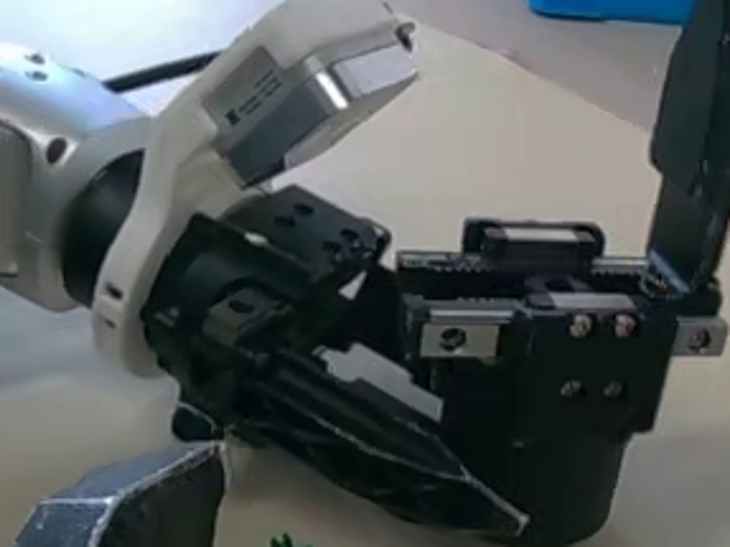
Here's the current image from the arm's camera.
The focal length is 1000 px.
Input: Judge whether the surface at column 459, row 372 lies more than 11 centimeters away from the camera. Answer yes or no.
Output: Yes
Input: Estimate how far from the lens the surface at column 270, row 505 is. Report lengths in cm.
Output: About 24.6 centimeters
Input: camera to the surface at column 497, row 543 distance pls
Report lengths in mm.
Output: About 233 millimeters
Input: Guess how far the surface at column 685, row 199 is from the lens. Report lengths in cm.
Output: About 22.2 centimeters
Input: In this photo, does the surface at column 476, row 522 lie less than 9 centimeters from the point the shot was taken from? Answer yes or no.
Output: No
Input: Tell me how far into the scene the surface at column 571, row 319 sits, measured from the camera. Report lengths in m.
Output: About 0.211 meters
